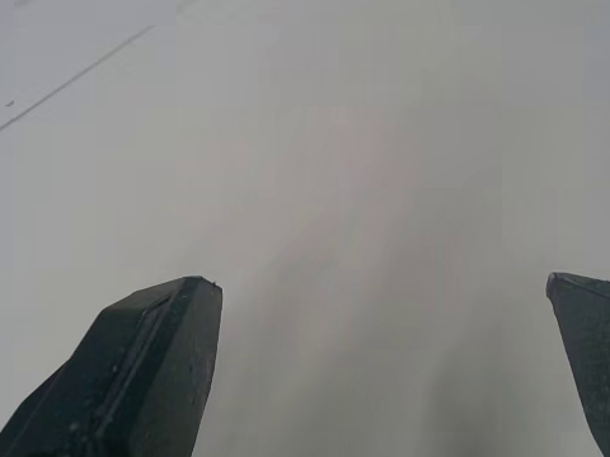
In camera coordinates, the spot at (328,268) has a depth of 17.5 centimeters.
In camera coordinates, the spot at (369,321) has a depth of 16.0 centimeters.
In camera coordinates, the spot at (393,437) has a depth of 13.3 centimeters.
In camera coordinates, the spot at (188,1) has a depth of 27.8 centimeters.
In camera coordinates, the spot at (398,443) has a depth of 13.1 centimeters.
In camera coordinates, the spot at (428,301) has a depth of 16.2 centimeters.
